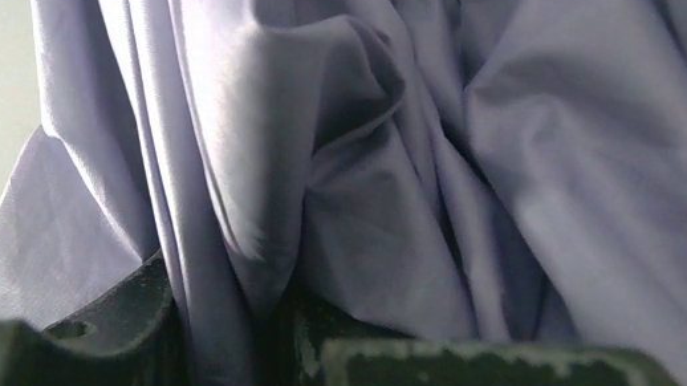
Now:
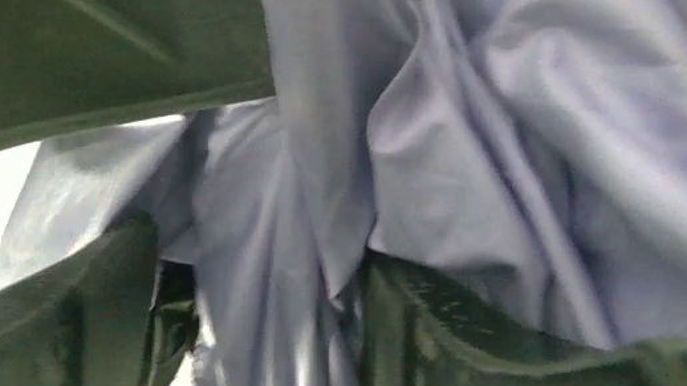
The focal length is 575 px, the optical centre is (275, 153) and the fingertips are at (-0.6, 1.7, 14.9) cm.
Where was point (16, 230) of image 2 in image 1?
[3, 250]
